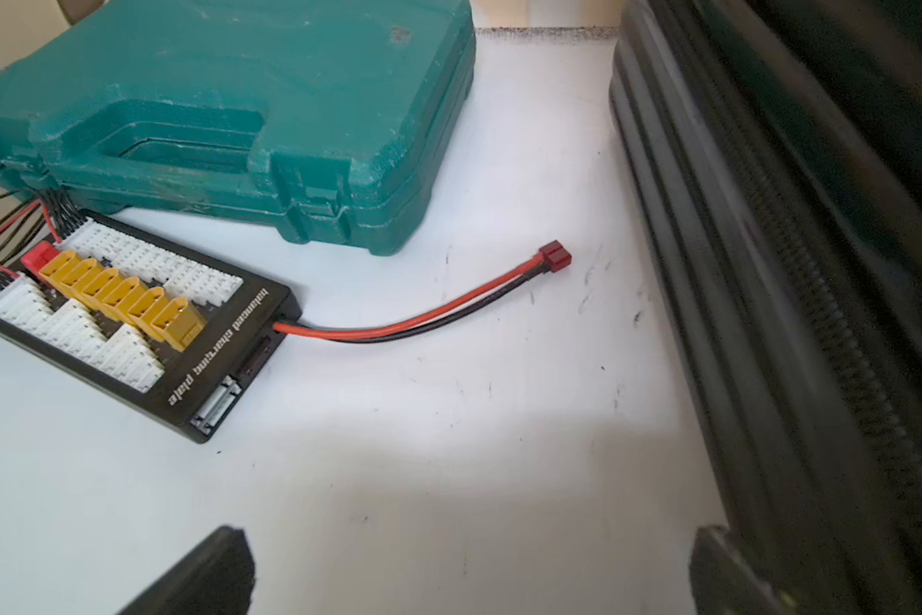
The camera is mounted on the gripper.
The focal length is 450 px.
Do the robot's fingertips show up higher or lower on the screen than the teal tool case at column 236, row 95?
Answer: The robot's fingertips are lower in the photo.
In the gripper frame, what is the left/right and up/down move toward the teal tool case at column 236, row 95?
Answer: Move 118 millimeters left and 67 millimeters up.
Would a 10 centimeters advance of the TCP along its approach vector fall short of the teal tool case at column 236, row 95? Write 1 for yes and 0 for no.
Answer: 1
